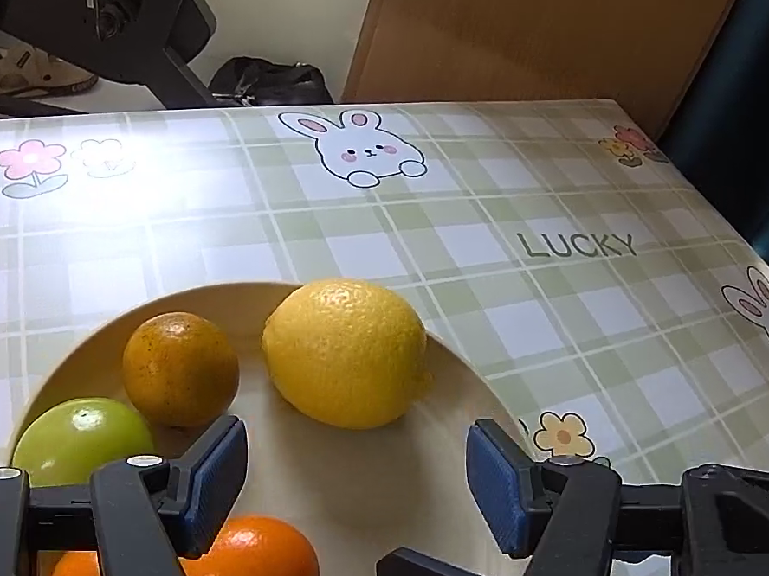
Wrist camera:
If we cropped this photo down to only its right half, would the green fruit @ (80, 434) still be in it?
no
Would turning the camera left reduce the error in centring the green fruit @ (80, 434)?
yes
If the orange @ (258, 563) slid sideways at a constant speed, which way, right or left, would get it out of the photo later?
right
